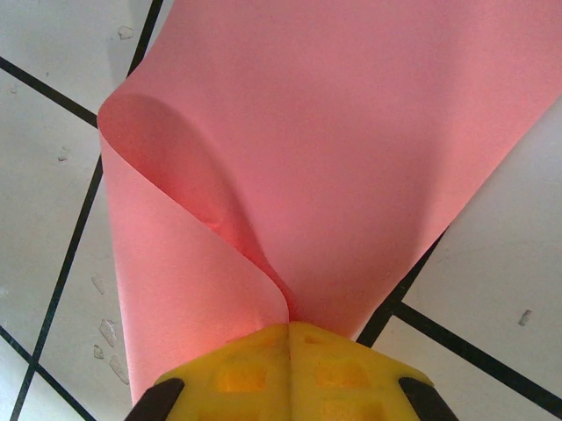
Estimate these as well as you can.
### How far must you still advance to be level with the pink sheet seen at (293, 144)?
~2.1 centimeters

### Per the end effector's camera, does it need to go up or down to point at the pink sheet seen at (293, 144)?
up

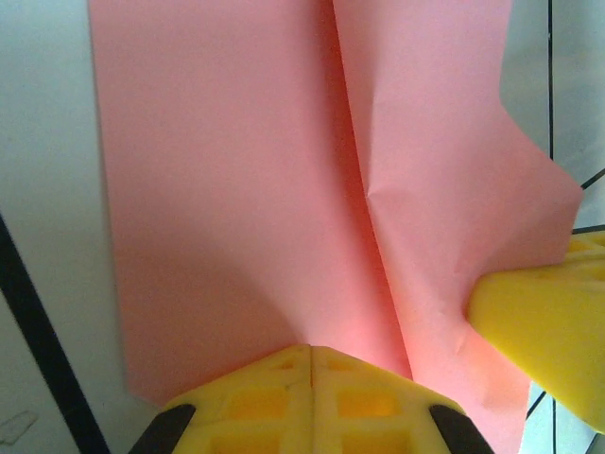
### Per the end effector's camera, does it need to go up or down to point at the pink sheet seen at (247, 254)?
up

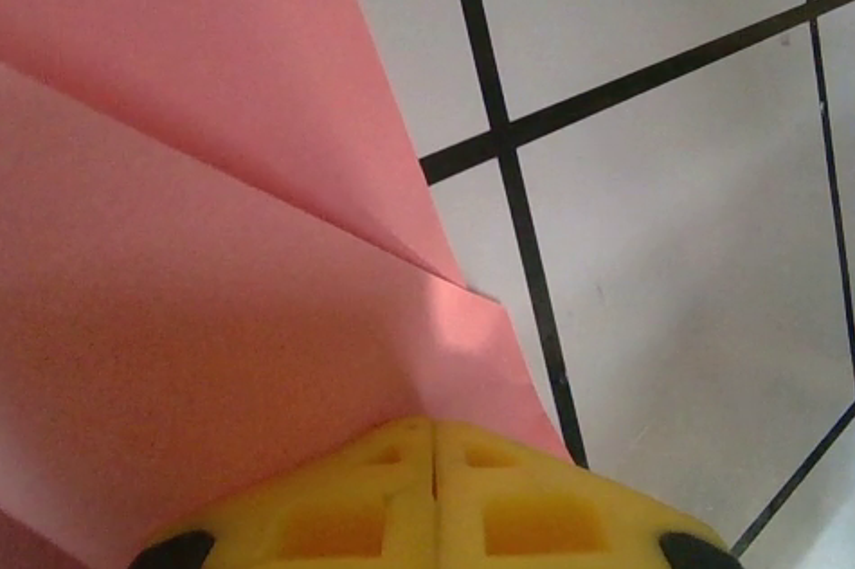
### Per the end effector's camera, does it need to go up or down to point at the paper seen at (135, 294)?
up

